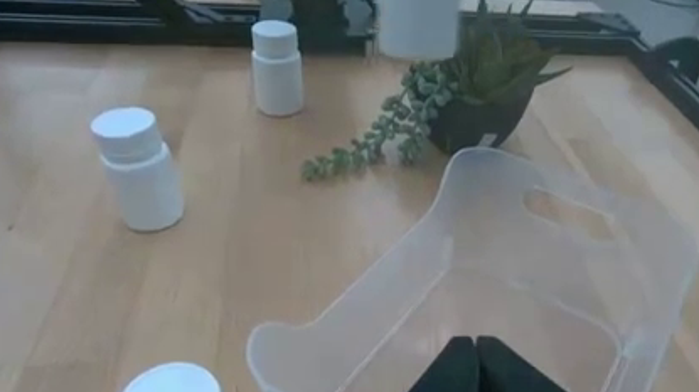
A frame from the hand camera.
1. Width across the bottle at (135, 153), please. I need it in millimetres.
38 mm
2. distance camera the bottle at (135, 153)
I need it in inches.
12.8 in
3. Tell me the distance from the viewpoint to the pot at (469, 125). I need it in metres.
0.421 m
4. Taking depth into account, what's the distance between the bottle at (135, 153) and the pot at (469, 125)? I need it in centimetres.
23.2 cm
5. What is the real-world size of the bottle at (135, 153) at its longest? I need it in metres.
0.078 m
